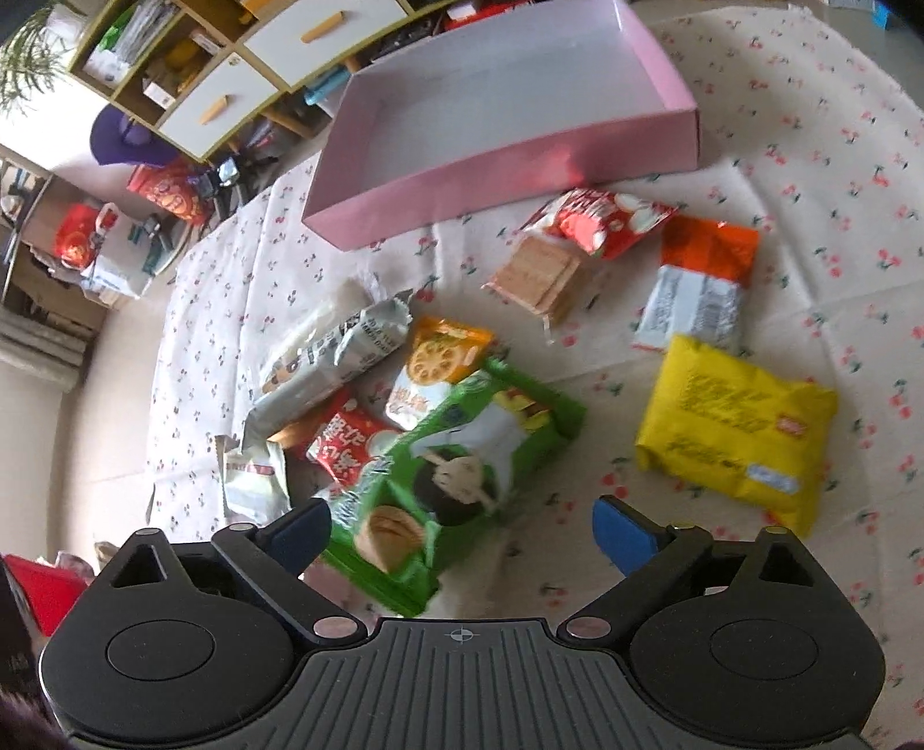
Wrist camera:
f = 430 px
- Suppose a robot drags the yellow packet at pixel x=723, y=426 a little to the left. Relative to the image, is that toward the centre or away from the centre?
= toward the centre
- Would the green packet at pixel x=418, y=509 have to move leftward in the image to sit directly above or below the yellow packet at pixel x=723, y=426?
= no
